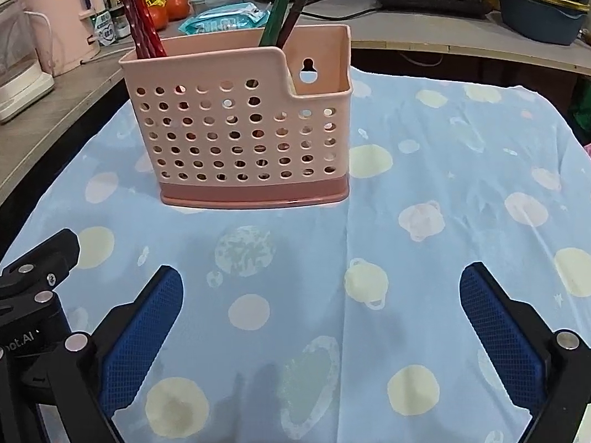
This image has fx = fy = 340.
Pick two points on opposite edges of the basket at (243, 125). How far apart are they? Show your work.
Actual span ≈ 15.8 cm
Edge pixels: (233, 31), (247, 208)
Apparent span = √((247 - 233)² + (208 - 31)²) = 178 px
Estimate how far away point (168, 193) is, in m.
0.307
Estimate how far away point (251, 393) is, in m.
0.185
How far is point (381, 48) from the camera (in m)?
0.582
